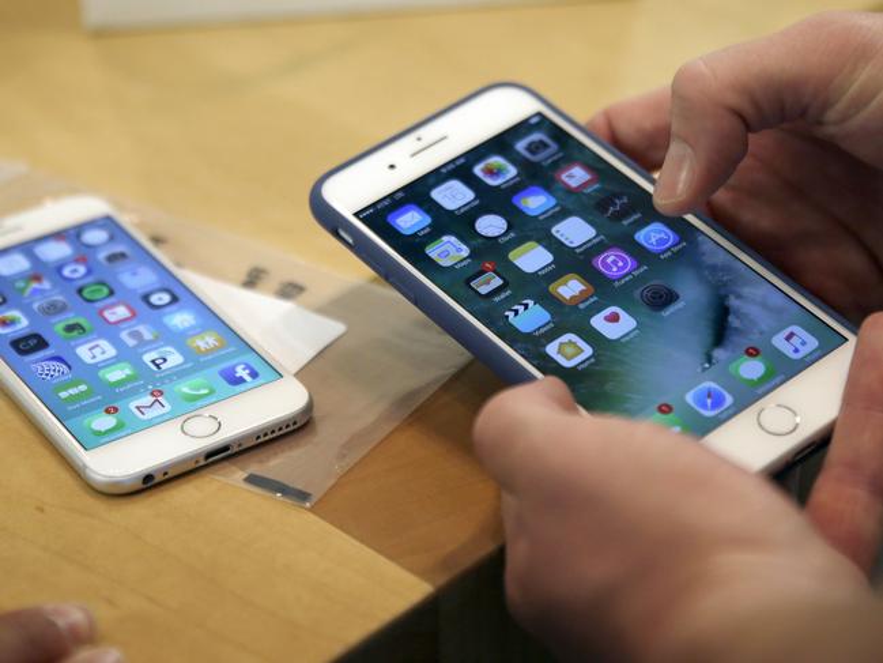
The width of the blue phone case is 7.0 cm.
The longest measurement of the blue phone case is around 14.6 cm.
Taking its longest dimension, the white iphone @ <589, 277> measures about 14.7 cm.
